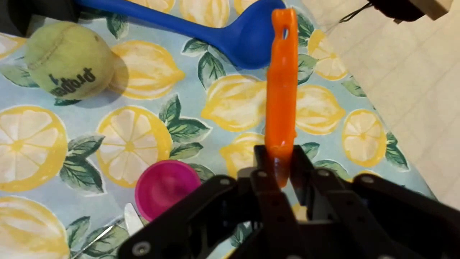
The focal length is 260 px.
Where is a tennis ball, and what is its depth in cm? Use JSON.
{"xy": [70, 61], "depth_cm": 20.5}
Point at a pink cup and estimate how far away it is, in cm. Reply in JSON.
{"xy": [168, 187], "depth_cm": 25.0}
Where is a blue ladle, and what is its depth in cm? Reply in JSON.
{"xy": [248, 41], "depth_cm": 31.1}
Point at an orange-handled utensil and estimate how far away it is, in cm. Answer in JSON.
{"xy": [281, 93], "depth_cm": 14.9}
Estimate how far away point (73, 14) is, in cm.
25.6
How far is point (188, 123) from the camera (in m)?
0.29
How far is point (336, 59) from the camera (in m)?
0.37
